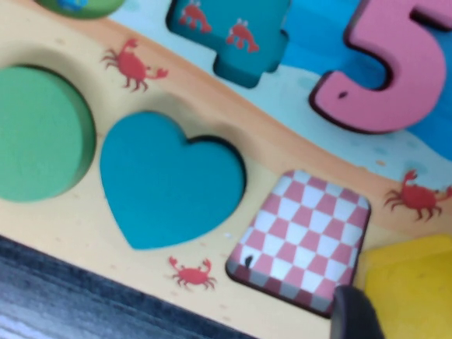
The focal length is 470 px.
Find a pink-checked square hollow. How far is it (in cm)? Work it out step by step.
Location: (303, 231)
Edges: (278, 297), (326, 181)
Size in pixels = √((326 - 278)² + (297 - 181)²) = 126 px
True size ≈ 2.8 cm
Distance = focal length × true size / size in pixels = 470 × 2.8 / 126 = 10.4 cm
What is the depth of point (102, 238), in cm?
10.1
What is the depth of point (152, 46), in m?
0.09
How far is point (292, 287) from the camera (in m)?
0.10
